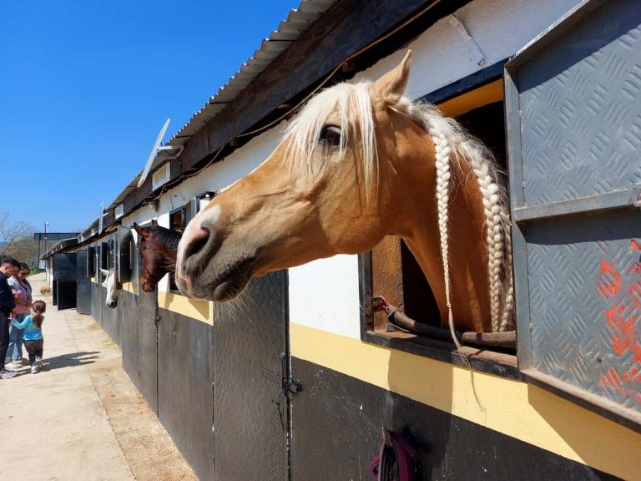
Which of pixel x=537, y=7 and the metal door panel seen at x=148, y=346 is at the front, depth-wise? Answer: pixel x=537, y=7
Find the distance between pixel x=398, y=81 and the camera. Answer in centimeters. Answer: 116.7 centimeters
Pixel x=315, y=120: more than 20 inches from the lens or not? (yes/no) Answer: yes
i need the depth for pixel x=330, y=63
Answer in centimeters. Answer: 169.7 centimeters
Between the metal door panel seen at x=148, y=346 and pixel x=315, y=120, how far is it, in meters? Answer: 3.626 meters
